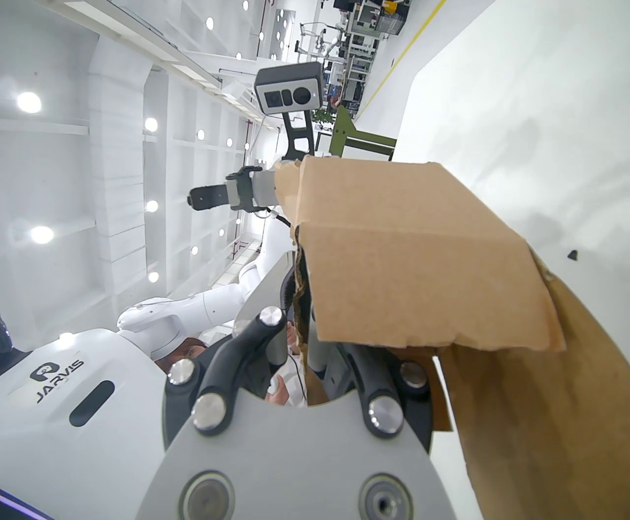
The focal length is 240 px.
When you look at this picture and think about how far things are from the camera, which would you say is nearer, the spot at pixel x=370, y=369 or the spot at pixel x=83, y=119?
I'd say the spot at pixel x=370, y=369.
Which is the far one, the spot at pixel x=365, y=60 or the spot at pixel x=459, y=156?
The farther one is the spot at pixel x=365, y=60.
Looking from the camera, how much further away is the spot at pixel x=139, y=292 than the spot at pixel x=475, y=66 (cm)?
That's about 398.4 centimeters.
Quick one: depth of the spot at pixel x=356, y=378 (cm)?
About 6.4 centimeters.
Distance of the spot at pixel x=370, y=369 relative to the spot at pixel x=475, y=66 (cm)?
Roughly 42.6 centimeters in a straight line.
